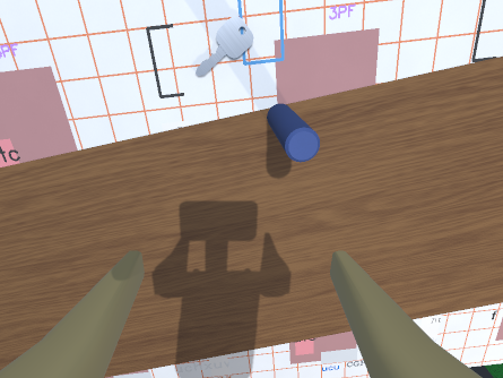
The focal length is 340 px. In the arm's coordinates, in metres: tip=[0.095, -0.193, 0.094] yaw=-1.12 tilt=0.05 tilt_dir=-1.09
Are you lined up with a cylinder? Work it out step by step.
Cylinder: at (293, 132)
Where the gripper would land: (226, 132)
Gap right in the image ~ 0.029 m
Gap up in the image ~ 0.016 m
Image right, in the arm's axes = (cos(yaw), sin(yaw)) = (cos(-1.12), sin(-1.12)) = (0.436, -0.900)
Image up, in the arm's axes = (-sin(yaw), cos(yaw)) = (0.900, 0.436)
Move = gap right * image right + gap up * image up = 0.029 * (0.436, -0.900) + 0.016 * (0.900, 0.436) = (0.027, -0.019) m
Target = tip + move = (0.095, -0.193) + (0.027, -0.019) = (0.122, -0.212) m
Distance to move = sqrt(0.027**2 + (-0.019)**2) = 0.033 m
Lined up (within 0.02 m)? 0.033 >= 0.02, so no
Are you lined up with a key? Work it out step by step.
Key: at (228, 43)
Where the gripper would land: (226, 132)
Gap right in the image ~ 0.002 m
Gap up in the image ~ 0.051 m
Image right, in the arm's axes = (cos(yaw), sin(yaw)) = (cos(-1.12), sin(-1.12)) = (0.436, -0.900)
Image up, in the arm's axes = (-sin(yaw), cos(yaw)) = (0.900, 0.436)
Move = gap right * image right + gap up * image up = 0.002 * (0.436, -0.900) + 0.051 * (0.900, 0.436) = (0.047, 0.020) m
Target = tip + move = (0.095, -0.193) + (0.047, 0.020) = (0.142, -0.173) m
Distance to move = sqrt(0.047**2 + 0.020**2) = 0.051 m
Lined up (within 0.02 m)? 0.051 >= 0.02, so no
